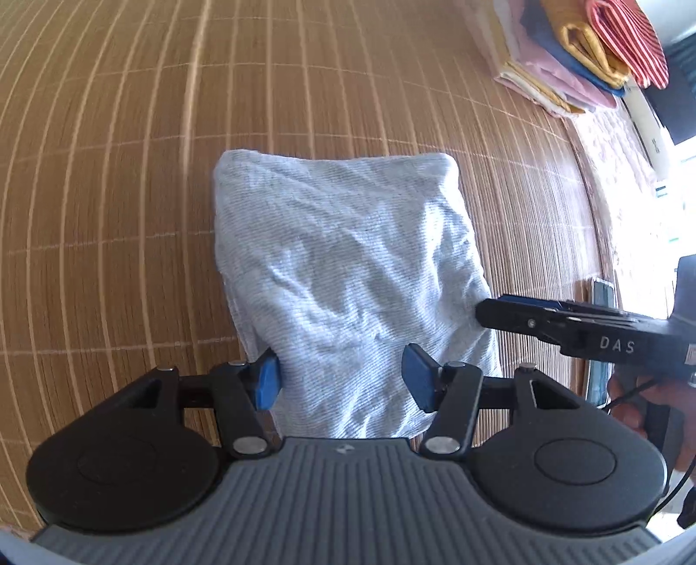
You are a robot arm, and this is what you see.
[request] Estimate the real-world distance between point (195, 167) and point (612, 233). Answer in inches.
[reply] 22.3 inches
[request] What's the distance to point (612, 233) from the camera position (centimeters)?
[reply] 39.1 centimeters
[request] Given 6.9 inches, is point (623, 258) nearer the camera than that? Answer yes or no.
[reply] no
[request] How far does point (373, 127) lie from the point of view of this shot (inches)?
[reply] 9.3 inches
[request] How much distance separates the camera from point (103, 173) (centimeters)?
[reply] 15.7 centimeters
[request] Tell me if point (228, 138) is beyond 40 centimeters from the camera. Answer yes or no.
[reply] no
